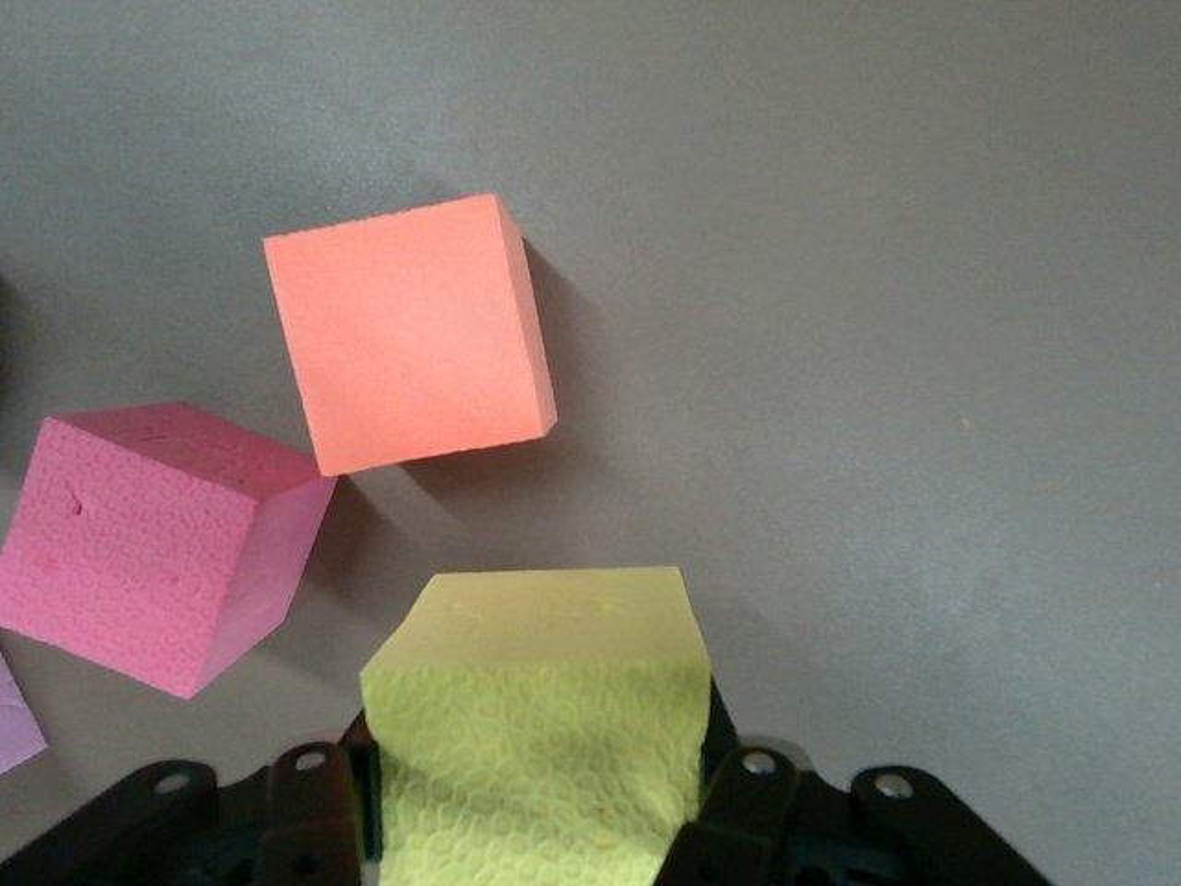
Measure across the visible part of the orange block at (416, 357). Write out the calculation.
Actual size ≈ 6.1 cm
Opposite edges: (388, 215), (436, 455)
Size in pixels = √((436 − 388)² + (455 − 215)²) = 245 px
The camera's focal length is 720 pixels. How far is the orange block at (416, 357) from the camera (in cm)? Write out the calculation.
Distance = focal length × actual size / size in pixels = 720 × 6.1 / 245 = 17.9 cm
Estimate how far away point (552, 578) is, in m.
0.176
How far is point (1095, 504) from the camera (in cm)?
24.2
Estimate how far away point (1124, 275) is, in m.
0.233
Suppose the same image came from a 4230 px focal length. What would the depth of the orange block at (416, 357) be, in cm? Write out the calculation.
Distance = focal length × actual size / size in pixels = 4230 × 6.1 / 245 = 105.3 cm
